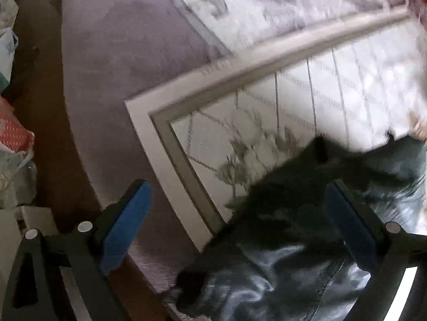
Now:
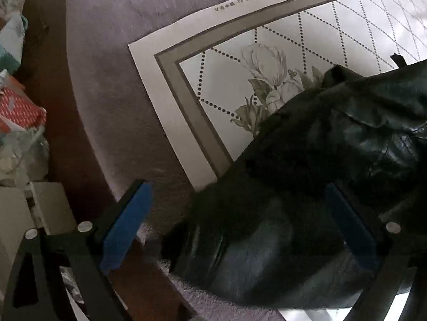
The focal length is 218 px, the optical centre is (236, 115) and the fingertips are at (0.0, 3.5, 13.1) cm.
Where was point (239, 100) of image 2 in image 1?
[222, 158]
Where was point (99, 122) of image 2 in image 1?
[101, 172]
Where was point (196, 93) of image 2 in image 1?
[185, 151]
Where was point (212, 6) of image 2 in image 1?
[198, 68]
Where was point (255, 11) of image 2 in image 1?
[236, 74]
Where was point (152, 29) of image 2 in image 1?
[146, 87]
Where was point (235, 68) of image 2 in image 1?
[218, 129]
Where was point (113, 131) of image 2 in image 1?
[114, 181]
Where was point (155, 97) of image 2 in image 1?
[151, 153]
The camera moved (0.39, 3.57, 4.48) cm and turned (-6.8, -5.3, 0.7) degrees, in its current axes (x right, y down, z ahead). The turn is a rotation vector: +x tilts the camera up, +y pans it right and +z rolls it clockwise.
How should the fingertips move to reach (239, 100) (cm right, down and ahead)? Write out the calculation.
Same point in image 1: (222, 158)
Lens distortion: small
With the camera's turn undone = (222, 158) rotated by (6.8, 5.3, -0.7) degrees = (243, 132)
Shift in y = 132 - 100 = 32 px
Pixels from centre = 132 - 115 = 17 px
Depth = (focal length * move down - pixels from centre * move ahead) / shift = (218 * 3.57 - 17 * 4.48) / 32 = (778.26 - 76.16) / 32 = 702.1 / 32 = 21.9 cm
Right of the camera = (x - centre x) * depth / focal length = (239 - 236) * 21.9 / 218 = 0.3 cm
Down from the camera = (y - centre y) * depth / focal length = (100 - 115) * 21.9 / 218 = -1.5 cm
From the fingertips = (right, down, depth) - fingertips = (0.3, -1.5, 21.9) - (0.0, 3.5, 13.1) = (0.3, -5.0, 8.8) cm
Would the fingertips close on that exact spot? no
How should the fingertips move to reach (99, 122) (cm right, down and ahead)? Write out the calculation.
Same point in image 1: (101, 172)
Lens distortion: too large to triangulate
Depth ~ 20.3 cm
Right of the camera ~ -14.9 cm
Down from the camera ~ 0.7 cm
From the fingertips = (right, down, depth) - fingertips = (-14.9, 0.7, 20.3) - (0.0, 3.5, 13.1) = (-14.9, -2.8, 7.2) cm
Would the fingertips close on that exact spot? no
